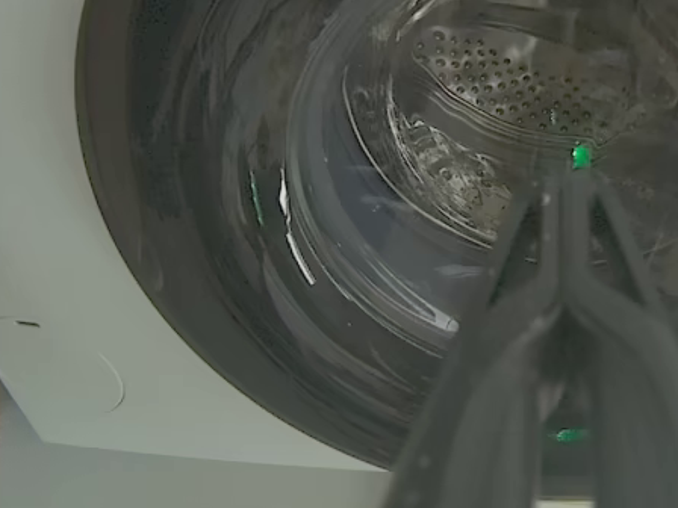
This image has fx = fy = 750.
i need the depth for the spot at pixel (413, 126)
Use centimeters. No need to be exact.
That's 47 cm.
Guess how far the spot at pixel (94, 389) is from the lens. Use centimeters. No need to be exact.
The spot at pixel (94, 389) sits about 70 cm away.
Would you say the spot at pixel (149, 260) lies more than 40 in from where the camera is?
No
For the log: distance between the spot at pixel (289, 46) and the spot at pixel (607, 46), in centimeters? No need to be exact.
About 17 cm, straight-line.
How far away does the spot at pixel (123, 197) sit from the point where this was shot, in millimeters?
Estimated at 480 mm.
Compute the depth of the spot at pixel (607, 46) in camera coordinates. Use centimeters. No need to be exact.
The spot at pixel (607, 46) sits about 39 cm away.
